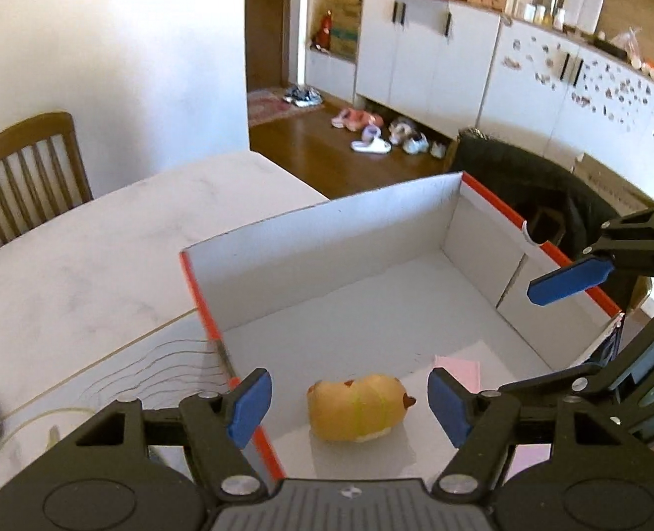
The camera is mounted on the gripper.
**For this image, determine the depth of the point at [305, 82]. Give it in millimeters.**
It's roughly 2837 millimeters from the lens.

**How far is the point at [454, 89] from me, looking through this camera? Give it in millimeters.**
1787 millimeters, roughly.

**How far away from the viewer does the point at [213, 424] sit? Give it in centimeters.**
Close to 8.2 centimeters.

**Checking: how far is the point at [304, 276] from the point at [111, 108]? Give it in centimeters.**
They're about 99.8 centimeters apart.

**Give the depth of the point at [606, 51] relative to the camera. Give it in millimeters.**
The camera is 1062 millimeters from the point at [606, 51].

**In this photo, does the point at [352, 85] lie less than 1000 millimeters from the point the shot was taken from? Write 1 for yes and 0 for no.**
0

